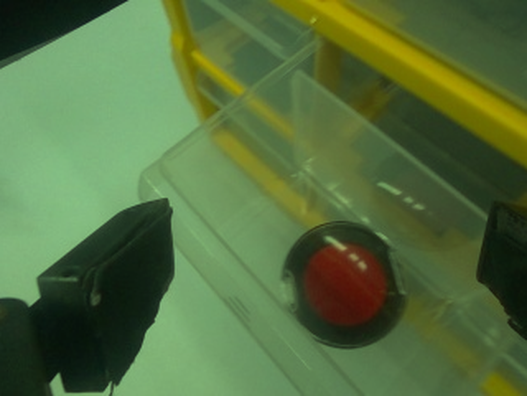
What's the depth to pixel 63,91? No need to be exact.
Around 42 cm.
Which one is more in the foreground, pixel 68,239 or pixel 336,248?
Pixel 336,248.
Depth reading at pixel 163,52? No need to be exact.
Around 44 cm.
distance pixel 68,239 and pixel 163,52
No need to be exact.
Around 24 cm.
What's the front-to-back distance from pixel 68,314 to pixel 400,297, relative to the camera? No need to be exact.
Around 11 cm.
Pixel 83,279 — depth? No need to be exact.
Around 6 cm.
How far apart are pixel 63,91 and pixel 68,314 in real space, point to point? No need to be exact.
Around 43 cm.
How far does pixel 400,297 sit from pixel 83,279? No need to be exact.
Around 15 cm.
